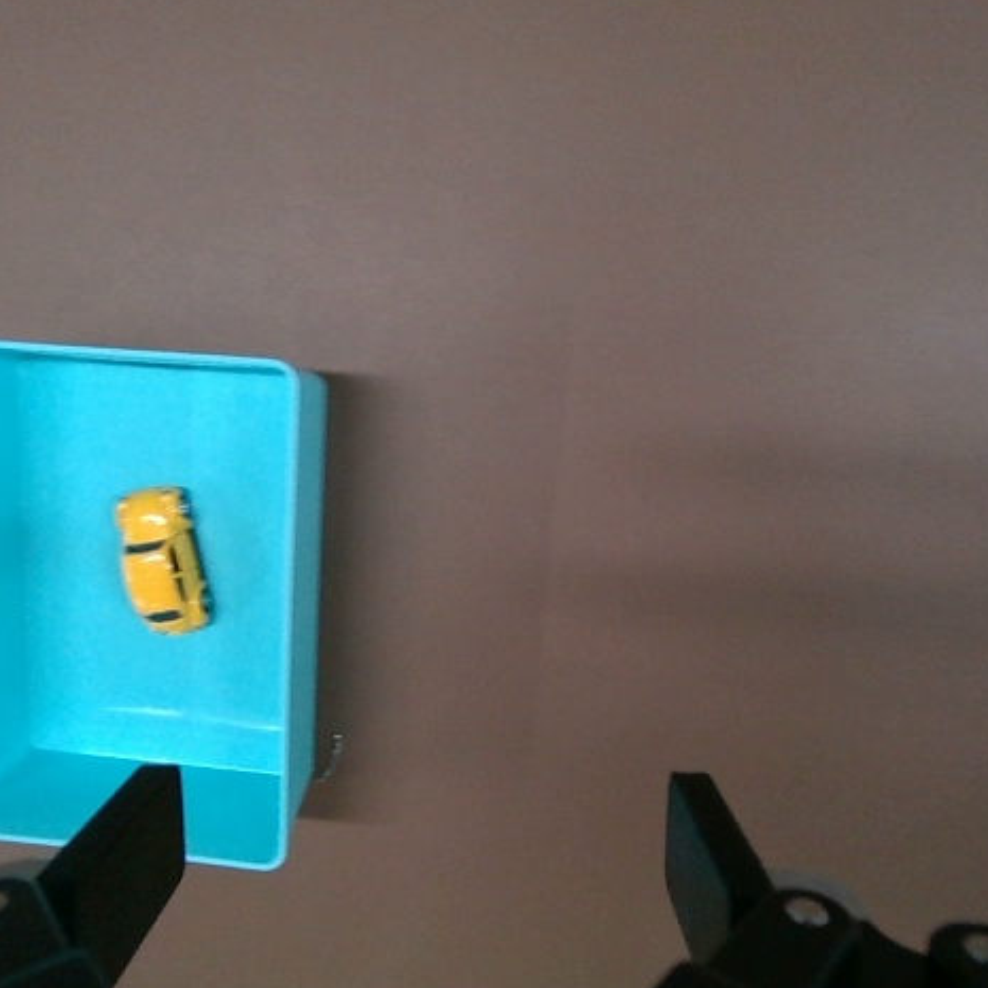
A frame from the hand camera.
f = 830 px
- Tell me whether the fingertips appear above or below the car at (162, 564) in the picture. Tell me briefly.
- The fingertips appear below the car at (162, 564) in the picture.
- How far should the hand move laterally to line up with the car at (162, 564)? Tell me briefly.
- That's 0.205 metres left.
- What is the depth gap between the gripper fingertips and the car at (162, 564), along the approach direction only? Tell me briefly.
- Around 0.393 metres to go.
